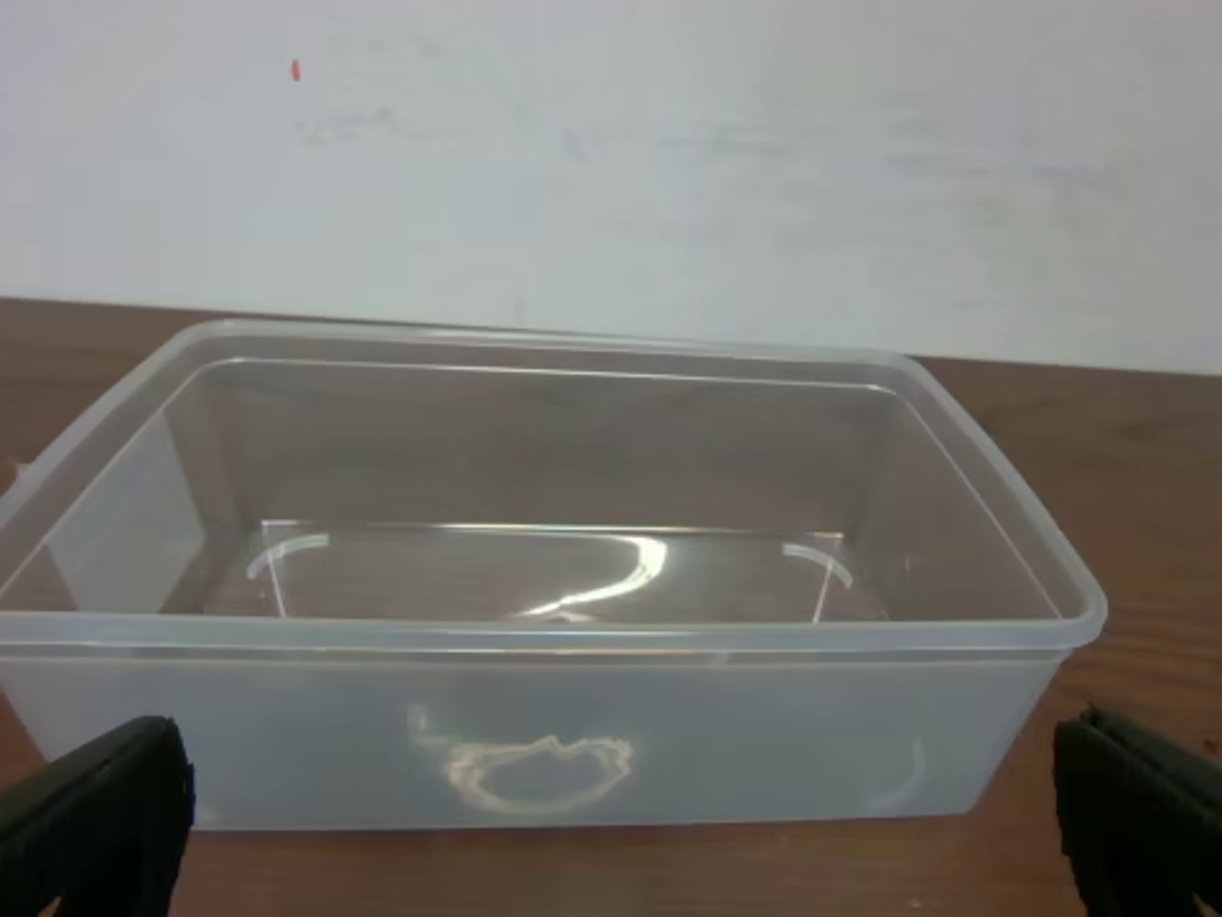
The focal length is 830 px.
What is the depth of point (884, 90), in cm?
53.5
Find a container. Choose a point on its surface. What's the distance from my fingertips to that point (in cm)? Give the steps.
Where the fingertips would meet: pixel (648, 753), depth ≈ 9.5 cm
Container: pixel (502, 576), depth ≈ 37.8 cm
Forward = object depth − fingertip depth = 37.8 − 9.5 = 28.3 cm
Right of the fingertips ≈ -6.9 cm
Down from the fingertips ≈ 1.9 cm
Straight-line distance = √(forward² + right² + down²) = √(28.3² + (-6.9)² + 1.9²) = 29.2 cm
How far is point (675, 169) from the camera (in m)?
0.553
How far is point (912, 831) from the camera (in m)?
0.283
